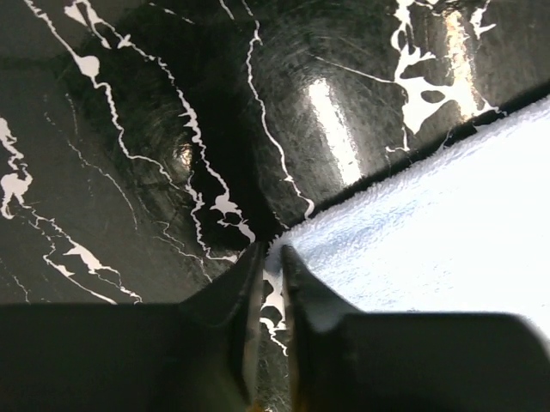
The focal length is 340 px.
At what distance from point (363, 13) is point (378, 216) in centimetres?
8.1

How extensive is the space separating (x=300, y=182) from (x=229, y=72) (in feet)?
0.166

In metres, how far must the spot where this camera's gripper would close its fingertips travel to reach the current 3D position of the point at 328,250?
0.027

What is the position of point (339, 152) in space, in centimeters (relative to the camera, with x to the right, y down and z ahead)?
(2.6, -2.3, 13.6)

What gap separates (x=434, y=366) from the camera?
0.100 ft

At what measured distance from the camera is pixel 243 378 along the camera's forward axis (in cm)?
6.0

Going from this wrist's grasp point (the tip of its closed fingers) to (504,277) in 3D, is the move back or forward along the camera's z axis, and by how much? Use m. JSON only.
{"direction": "forward", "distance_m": 0.021}

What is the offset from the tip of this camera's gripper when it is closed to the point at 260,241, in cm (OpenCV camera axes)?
(-0.5, -0.5, -0.4)

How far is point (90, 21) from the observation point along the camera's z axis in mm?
108

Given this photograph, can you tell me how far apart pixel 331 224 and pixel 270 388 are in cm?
7.4

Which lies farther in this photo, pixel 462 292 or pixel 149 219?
pixel 462 292

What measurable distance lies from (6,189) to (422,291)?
0.191 m

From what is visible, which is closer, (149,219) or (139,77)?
(139,77)

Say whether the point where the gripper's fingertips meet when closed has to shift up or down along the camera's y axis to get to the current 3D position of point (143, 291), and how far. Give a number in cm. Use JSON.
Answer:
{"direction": "down", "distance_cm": 1.9}

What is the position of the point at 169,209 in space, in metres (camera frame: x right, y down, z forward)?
(-0.044, 0.000, 0.139)

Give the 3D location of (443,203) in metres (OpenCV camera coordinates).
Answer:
(0.075, -0.002, 0.149)

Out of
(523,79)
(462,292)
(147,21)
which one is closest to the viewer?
(147,21)

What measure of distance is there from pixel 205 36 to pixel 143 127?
0.129 ft

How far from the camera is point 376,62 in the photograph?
0.123 metres

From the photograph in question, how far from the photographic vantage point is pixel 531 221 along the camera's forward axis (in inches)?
6.15

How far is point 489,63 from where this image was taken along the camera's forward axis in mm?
127

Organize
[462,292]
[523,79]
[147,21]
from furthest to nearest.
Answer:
[462,292], [523,79], [147,21]

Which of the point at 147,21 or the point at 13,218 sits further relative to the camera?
the point at 13,218

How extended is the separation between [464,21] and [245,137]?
9.0 cm

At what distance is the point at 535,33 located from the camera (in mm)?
124

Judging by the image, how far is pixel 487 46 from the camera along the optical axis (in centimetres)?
12.4

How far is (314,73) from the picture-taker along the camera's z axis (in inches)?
4.81
